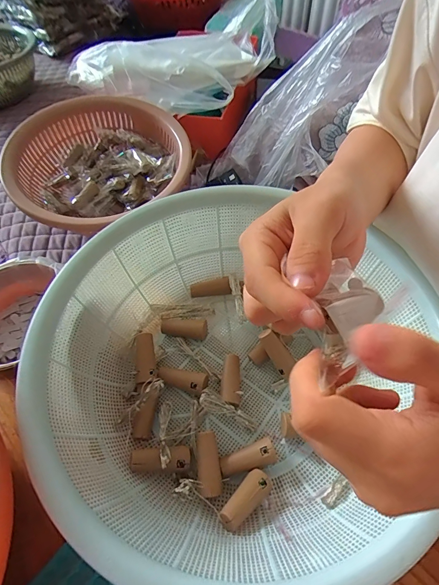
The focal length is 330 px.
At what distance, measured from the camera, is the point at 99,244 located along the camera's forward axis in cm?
31.4

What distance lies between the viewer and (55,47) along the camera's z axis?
3.152 feet

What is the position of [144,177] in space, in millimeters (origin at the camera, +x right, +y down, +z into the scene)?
(-126, -195, 563)

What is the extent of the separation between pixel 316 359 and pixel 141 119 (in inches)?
23.88

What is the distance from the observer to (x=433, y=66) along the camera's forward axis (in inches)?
9.18

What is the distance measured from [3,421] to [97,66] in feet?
1.97

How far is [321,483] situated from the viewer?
0.947 ft

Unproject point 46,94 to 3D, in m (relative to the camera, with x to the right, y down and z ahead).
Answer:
(-0.457, -0.524, 0.875)

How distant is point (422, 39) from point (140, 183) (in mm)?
434

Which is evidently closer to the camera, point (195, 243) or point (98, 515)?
point (98, 515)

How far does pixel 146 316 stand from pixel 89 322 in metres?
0.07

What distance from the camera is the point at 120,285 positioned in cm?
35.1

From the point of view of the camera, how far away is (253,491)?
27.3cm

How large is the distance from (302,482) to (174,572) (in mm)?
141

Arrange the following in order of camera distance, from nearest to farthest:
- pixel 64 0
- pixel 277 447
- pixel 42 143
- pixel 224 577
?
pixel 224 577 → pixel 277 447 → pixel 42 143 → pixel 64 0

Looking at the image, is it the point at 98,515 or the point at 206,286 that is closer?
the point at 98,515

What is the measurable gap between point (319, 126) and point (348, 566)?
0.54 metres

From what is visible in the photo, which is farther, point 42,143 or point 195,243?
point 42,143

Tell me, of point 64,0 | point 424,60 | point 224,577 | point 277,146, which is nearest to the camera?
point 224,577

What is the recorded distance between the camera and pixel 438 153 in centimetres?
23.1

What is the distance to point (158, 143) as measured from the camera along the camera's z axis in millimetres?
612

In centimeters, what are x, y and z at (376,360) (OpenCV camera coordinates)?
(5.8, 2.5, 12.4)

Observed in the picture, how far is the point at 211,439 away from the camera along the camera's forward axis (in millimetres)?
297
